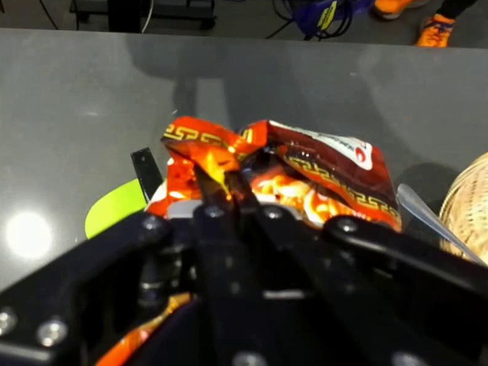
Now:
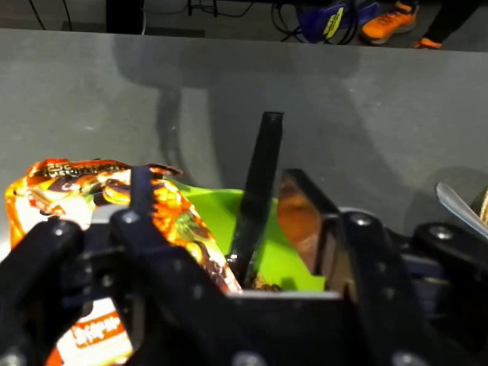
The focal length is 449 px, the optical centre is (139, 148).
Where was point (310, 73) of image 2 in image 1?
[297, 70]
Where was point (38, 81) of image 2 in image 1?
[38, 81]
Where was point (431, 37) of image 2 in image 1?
[444, 12]
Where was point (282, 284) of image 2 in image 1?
hidden
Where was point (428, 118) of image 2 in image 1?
[408, 115]
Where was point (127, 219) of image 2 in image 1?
on the gripper
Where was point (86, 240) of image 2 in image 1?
on the gripper
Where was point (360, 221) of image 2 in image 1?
on the gripper
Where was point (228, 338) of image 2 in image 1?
on the gripper
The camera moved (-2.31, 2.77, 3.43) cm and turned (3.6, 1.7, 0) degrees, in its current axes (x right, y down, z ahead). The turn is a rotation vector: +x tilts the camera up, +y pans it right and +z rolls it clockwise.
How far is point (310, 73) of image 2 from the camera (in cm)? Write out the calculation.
Match in image 1: (297, 70)
Lens distortion: small
Without the rotation = (297, 70) rotated by (-3.6, -1.7, 0) degrees = (281, 99)
Parallax in x = 281 − 310 = -29 px
Pixels from centre = 281 − 139 = 142 px
Depth = (focal length × move right − pixels from centre × move ahead) ÷ parallax = (449 × (-2.31) − 142 × 3.43) ÷ (-29) = (-1037.19 − 487.06) ÷ (-29) = -1524.25 ÷ (-29) = 52.6 cm
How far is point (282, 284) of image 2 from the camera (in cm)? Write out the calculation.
Match in image 1: hidden, so can't triangulate
Depth by eye ≈ 34.9 cm
